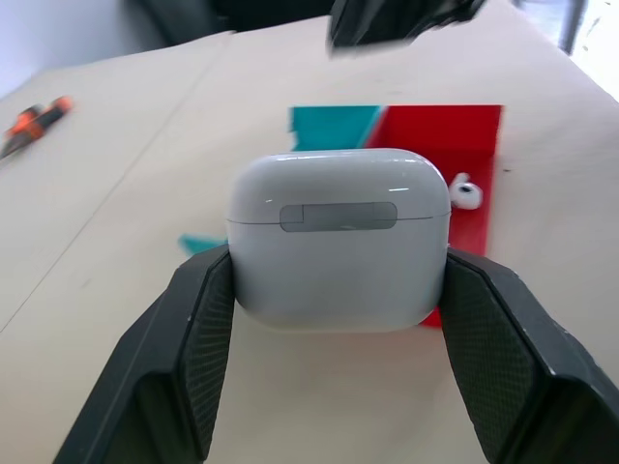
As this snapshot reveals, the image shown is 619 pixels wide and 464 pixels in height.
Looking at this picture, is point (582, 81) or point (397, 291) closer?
point (397, 291)

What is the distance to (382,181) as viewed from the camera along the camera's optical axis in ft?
0.269

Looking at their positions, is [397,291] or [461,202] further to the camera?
[461,202]

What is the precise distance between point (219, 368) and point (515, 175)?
252mm

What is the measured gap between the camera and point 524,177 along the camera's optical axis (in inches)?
10.18

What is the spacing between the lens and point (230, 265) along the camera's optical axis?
95 mm

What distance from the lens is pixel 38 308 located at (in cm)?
26.9

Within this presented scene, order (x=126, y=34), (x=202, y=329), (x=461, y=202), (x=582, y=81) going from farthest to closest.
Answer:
(x=126, y=34) > (x=582, y=81) > (x=461, y=202) > (x=202, y=329)

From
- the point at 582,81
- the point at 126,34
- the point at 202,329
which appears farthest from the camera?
the point at 126,34

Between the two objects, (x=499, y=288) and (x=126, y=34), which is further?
(x=126, y=34)

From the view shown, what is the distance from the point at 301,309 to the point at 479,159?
23.4 cm

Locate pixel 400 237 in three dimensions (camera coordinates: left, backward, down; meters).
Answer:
(-0.020, -0.084, 0.001)

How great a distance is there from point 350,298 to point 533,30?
50.1 centimetres

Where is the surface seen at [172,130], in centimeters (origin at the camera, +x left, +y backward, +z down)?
(16.4, -46.2, -12.4)

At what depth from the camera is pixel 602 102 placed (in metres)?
0.311

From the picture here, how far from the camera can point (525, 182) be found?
254 mm

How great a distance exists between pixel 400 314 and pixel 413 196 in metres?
0.028

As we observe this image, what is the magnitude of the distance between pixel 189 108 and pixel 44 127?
23.5cm

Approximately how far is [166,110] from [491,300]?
531 mm

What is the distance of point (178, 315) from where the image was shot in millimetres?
68

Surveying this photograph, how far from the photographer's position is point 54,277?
0.961ft

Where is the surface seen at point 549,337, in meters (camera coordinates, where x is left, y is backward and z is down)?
(-0.039, -0.061, 0.017)

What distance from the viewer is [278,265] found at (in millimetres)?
87
